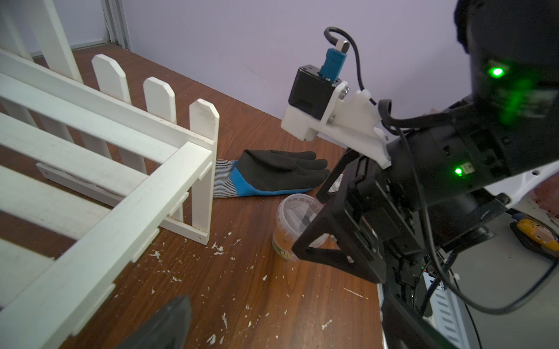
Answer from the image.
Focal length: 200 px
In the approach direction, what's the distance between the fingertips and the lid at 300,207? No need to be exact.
16 centimetres.
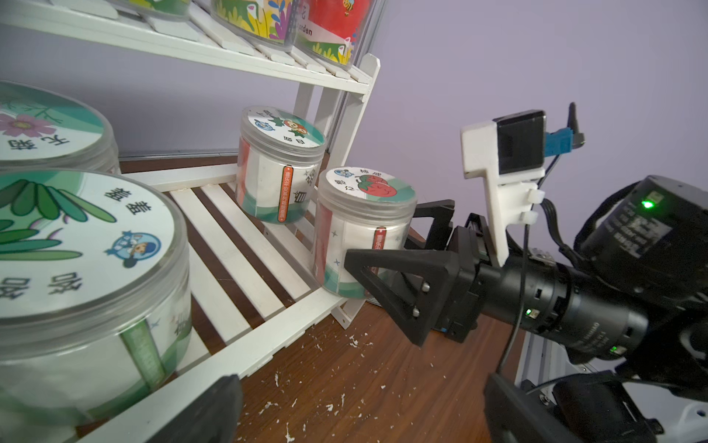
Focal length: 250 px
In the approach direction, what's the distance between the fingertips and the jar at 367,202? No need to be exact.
11 centimetres.
